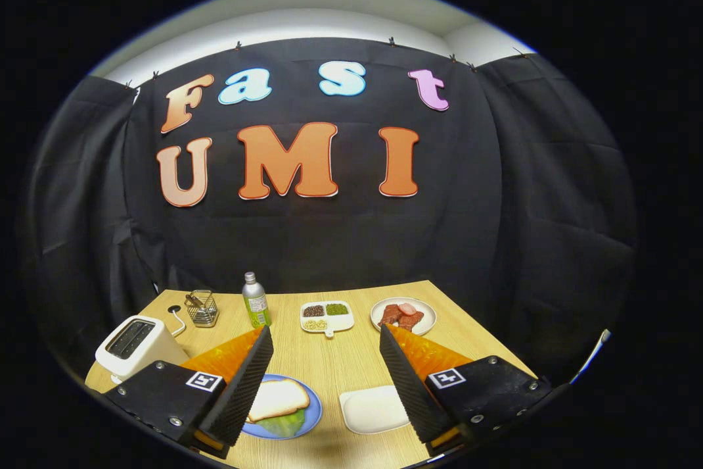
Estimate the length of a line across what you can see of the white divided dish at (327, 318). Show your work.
Real size ≈ 16.3 cm
Edges: (299, 319), (354, 319)
Size in pixels = 354 − 299 = 55 px
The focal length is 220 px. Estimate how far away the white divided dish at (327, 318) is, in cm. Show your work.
Depth = focal length × real size ÷ size in pixels = 220 × 16.3 ÷ 55 = 65.2 cm
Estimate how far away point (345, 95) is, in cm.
62.7
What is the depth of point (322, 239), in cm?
80.9
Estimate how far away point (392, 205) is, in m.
0.771
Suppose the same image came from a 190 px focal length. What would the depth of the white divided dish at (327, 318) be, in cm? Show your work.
Depth = focal length × real size ÷ size in pixels = 190 × 16.3 ÷ 55 = 56.3 cm
